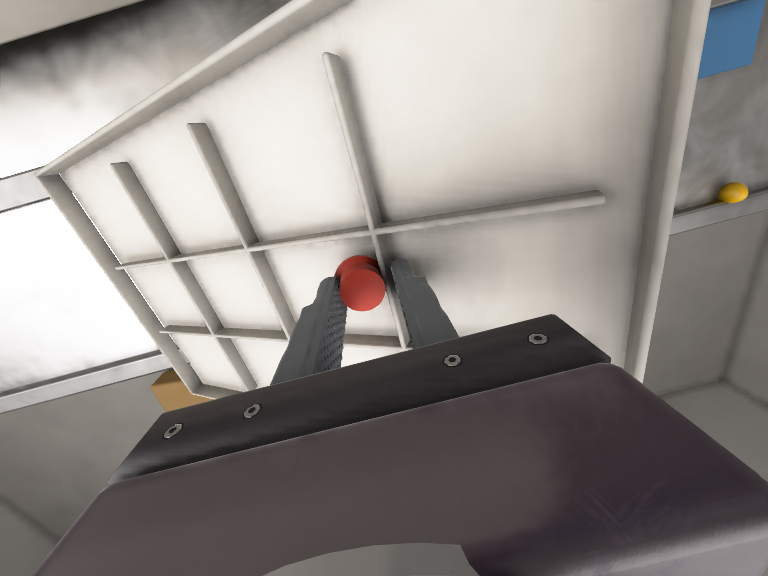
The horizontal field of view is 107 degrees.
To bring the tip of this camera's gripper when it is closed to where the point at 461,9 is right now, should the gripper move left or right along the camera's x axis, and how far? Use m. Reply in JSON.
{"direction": "right", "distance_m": 0.042}

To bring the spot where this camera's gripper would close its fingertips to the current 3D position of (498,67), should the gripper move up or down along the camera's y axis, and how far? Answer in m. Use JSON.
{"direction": "up", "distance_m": 0.091}

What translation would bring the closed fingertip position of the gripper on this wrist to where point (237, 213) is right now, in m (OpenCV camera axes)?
(-0.097, -0.052, 0.022)

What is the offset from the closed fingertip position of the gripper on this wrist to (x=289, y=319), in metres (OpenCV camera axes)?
(-0.073, 0.030, 0.064)

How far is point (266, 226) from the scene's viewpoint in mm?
214

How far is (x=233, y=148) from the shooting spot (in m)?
0.19

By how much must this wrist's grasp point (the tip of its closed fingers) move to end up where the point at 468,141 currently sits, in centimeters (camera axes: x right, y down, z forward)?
(5.1, -6.8, -4.9)

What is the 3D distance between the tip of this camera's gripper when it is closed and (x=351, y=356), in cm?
9.1

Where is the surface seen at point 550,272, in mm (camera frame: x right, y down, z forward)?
(89, -8, 150)

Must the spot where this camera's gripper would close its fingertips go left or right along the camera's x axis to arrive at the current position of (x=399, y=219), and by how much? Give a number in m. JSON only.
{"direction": "right", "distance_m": 0.020}

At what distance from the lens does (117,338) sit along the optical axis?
1.267 feet

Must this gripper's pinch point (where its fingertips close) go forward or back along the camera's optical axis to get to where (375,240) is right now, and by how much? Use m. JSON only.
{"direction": "back", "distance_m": 0.019}

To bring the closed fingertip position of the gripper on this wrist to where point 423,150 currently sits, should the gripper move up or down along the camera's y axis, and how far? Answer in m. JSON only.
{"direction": "up", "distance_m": 0.069}

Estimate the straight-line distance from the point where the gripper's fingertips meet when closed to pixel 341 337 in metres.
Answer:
0.05

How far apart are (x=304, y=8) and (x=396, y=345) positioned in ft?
0.61

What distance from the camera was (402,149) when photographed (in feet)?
0.49

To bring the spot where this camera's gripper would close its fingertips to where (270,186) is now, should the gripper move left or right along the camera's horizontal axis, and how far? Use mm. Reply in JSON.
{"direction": "left", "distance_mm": 68}

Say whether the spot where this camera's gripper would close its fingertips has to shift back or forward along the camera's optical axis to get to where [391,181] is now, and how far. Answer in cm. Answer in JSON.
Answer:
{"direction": "back", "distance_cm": 2.5}

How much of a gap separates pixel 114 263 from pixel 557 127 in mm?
440

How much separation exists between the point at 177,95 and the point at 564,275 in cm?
25.4
